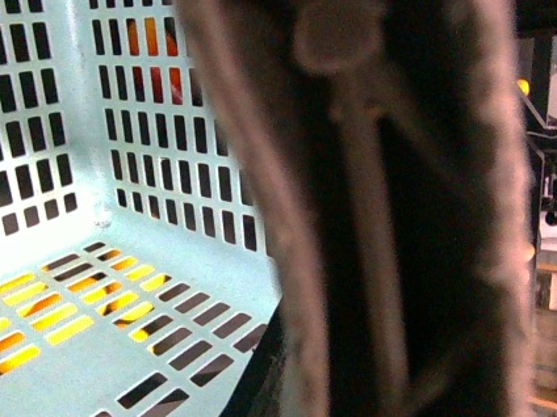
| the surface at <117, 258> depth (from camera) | 32 cm. |
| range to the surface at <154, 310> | 29 cm. |
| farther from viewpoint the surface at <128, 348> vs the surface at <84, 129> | The surface at <84, 129>. |
